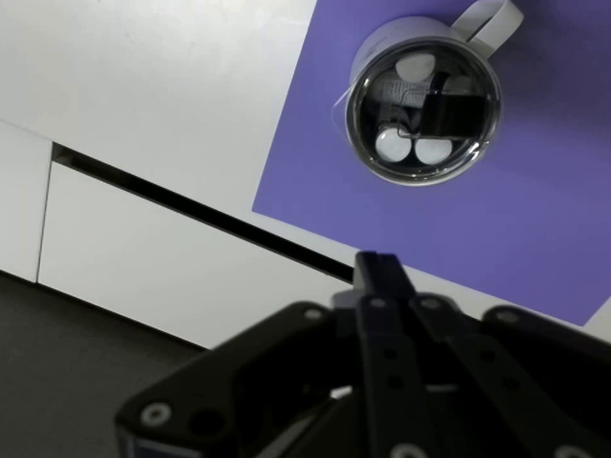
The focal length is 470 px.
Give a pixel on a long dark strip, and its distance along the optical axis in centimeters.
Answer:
(189, 203), 43.6 centimeters

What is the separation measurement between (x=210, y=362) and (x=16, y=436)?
16.26 inches

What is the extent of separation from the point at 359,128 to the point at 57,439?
38.1 cm

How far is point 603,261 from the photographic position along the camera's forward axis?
15.95 inches

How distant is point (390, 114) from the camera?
281 mm

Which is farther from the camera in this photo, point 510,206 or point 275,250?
point 275,250

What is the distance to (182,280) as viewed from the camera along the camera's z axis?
0.48 m

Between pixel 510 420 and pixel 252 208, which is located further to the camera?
pixel 252 208

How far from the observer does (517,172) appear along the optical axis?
37.6cm

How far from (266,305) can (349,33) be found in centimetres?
27.0

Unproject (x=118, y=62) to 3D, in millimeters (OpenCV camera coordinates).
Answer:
(-149, -133, 370)

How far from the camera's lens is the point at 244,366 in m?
0.10

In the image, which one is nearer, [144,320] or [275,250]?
[275,250]

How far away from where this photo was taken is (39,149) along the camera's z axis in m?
0.42

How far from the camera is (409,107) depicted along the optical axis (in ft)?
0.91

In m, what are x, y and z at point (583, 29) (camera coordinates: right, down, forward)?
(0.188, -0.135, 0.321)

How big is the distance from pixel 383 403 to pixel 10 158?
46.0 centimetres

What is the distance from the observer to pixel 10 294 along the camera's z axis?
19.50 inches
